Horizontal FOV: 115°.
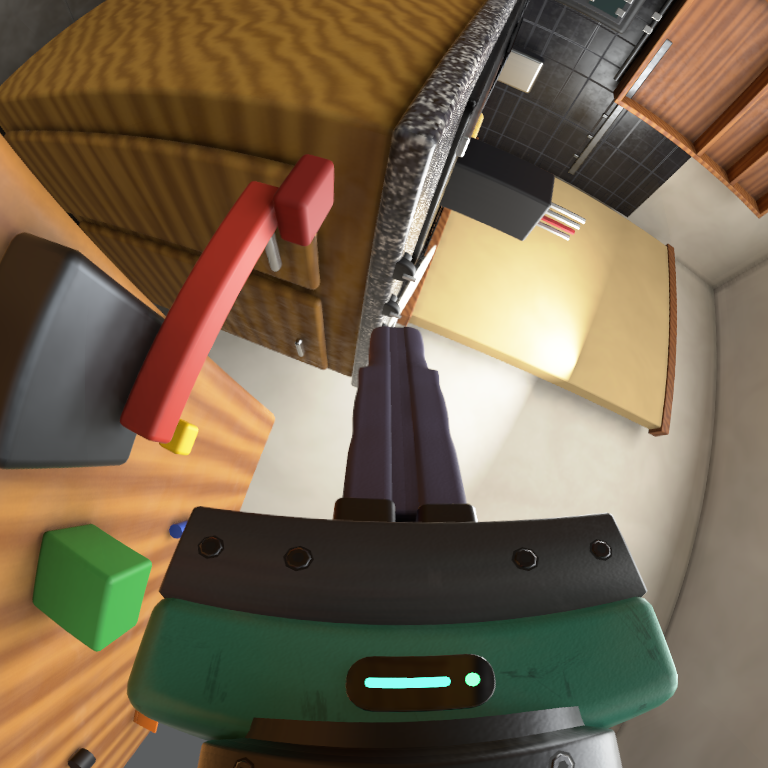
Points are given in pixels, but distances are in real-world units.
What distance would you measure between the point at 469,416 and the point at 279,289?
3.547ft

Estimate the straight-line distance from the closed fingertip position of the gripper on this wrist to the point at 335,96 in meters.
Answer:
0.297

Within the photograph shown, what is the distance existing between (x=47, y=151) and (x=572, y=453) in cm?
200.6

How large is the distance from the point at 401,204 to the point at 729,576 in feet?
7.488

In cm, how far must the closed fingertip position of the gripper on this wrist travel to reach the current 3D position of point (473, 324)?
135.5

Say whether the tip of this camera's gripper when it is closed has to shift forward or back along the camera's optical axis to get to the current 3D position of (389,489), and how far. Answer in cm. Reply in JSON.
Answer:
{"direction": "back", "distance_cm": 8.5}

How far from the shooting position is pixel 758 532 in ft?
3.747

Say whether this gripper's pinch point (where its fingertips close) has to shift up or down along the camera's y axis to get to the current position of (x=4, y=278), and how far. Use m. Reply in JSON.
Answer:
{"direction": "up", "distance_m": 0.018}

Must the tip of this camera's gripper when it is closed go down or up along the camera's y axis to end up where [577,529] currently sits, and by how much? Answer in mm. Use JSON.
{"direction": "down", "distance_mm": 44}

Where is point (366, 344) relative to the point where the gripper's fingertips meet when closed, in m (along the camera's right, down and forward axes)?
(-0.042, -0.066, 0.634)

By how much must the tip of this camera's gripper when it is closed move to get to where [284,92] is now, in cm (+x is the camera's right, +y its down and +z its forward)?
(-10.4, -27.1, 12.5)

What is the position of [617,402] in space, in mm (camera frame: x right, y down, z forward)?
(1034, 82, 1470)

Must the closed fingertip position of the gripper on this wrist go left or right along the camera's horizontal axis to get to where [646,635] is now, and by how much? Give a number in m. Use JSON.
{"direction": "right", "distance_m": 0.035}

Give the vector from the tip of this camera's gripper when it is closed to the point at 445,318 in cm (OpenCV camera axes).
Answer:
(23.3, -23.6, 128.2)

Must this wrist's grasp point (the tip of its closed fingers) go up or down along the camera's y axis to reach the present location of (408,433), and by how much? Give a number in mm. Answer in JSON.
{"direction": "down", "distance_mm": 31}

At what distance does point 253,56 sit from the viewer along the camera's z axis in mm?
305

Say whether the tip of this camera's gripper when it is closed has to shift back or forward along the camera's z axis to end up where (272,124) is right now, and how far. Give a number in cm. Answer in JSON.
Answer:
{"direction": "forward", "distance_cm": 14.9}

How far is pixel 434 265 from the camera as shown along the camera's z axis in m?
1.497

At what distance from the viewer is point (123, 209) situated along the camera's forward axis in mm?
530

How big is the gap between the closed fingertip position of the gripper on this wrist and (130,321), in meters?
0.113
